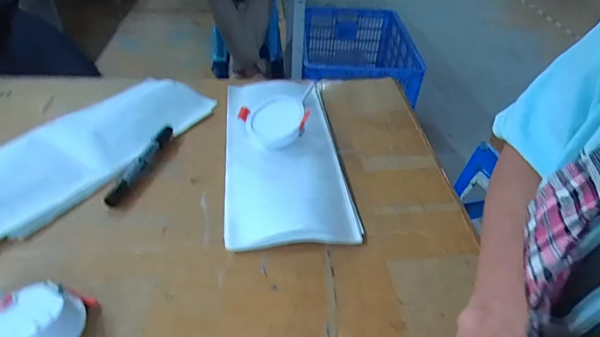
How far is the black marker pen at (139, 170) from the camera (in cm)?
46.7
